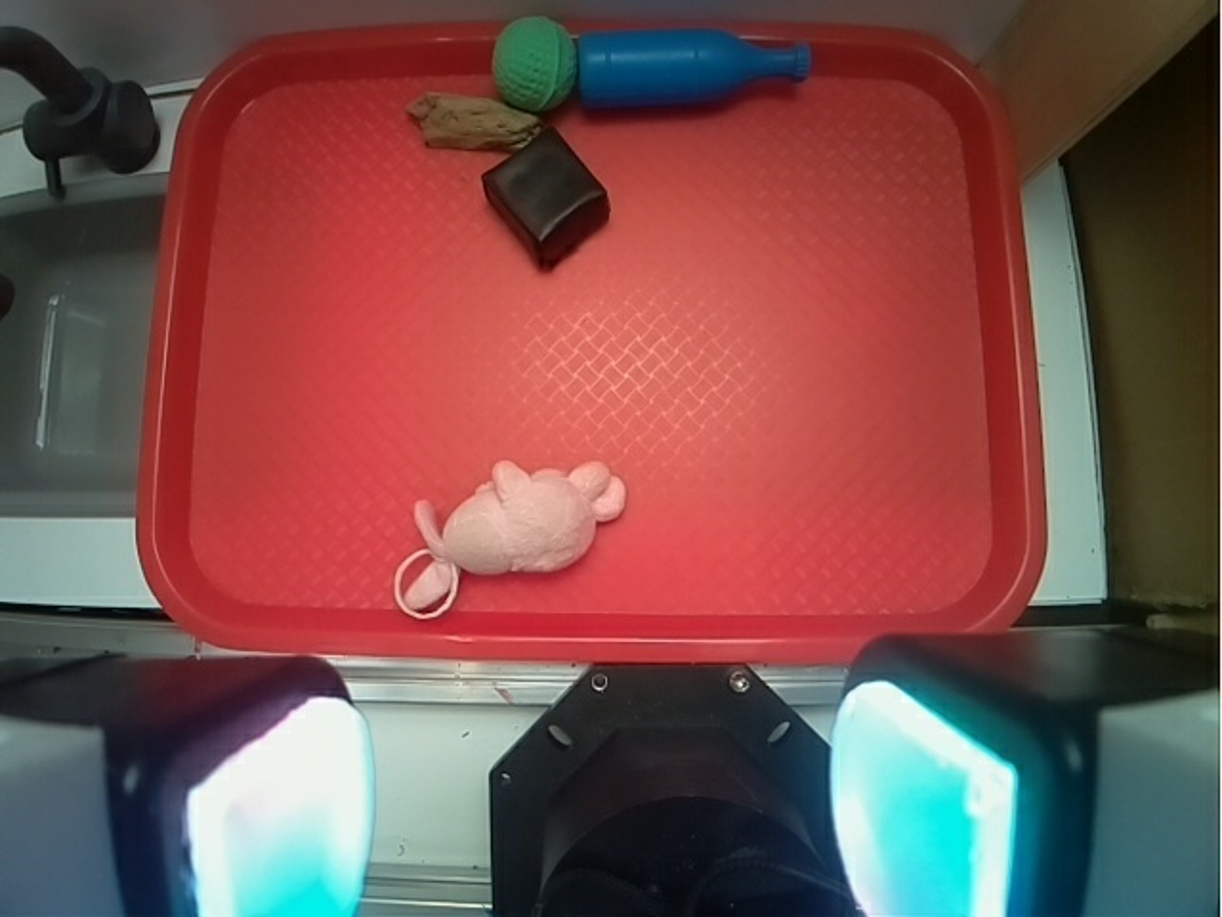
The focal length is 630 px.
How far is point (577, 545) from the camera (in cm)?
26.8
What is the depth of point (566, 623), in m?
0.275
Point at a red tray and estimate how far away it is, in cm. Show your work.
Location: (953, 381)
Edge pixels: (153, 343), (1032, 343)
Size in pixels = 1032 - 153 = 879 px
Physical size ~ 40.5 cm
Distance from the camera = focal length * physical size / size in pixels = 630 * 40.5 / 879 = 29.0 cm
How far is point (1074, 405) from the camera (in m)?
0.287
